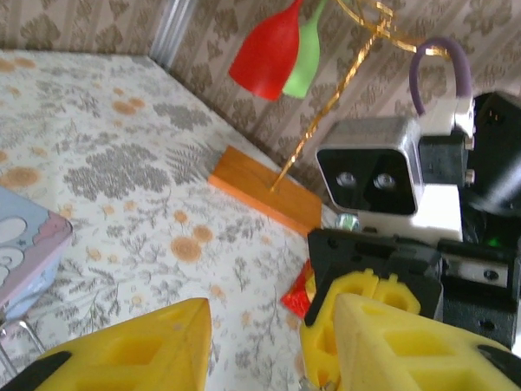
(1) How far does the arm still need to advance before the fingertips are even with the red packet at x=295, y=300, in centimetres? No need to be exact.
Solution: about 27 centimeters
(2) Determine the left-right offset of the red packet at x=295, y=300 from the fingertips. I need it in centimetres. No need to be exact.
Solution: 3 centimeters right
